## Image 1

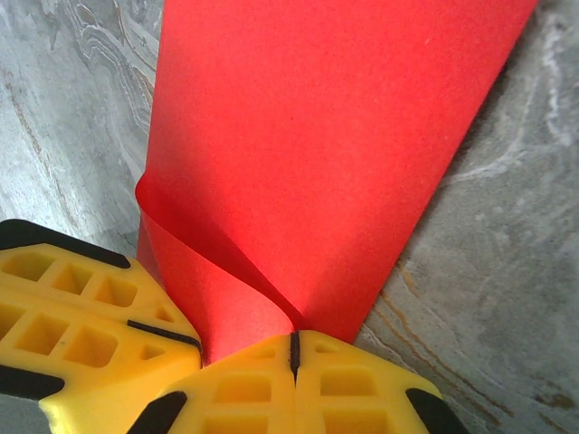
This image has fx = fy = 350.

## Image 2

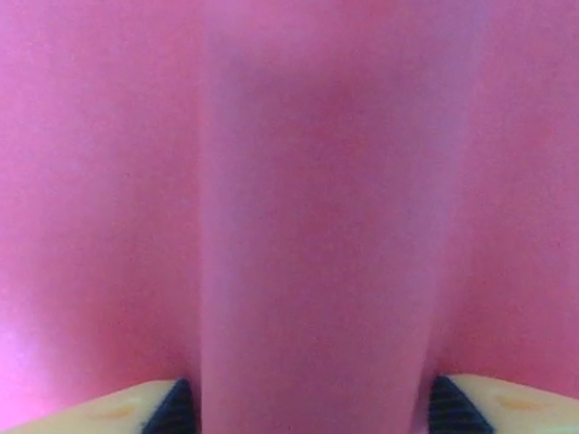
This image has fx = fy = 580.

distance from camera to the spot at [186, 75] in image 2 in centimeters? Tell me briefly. Approximately 7.3 cm.
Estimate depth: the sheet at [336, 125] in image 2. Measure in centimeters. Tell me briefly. The sheet at [336, 125] in image 2 sits about 6.4 cm away.
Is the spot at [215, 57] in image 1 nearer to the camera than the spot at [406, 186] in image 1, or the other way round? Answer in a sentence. It looks like the spot at [406, 186] in image 1 is nearer.
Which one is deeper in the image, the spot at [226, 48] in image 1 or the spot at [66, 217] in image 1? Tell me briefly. That's the spot at [66, 217] in image 1.
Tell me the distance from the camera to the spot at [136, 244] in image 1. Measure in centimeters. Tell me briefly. 14.9 cm or so.
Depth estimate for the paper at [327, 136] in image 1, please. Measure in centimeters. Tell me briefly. About 7.6 cm.
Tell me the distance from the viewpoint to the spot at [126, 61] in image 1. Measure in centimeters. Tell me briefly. 12.5 cm.
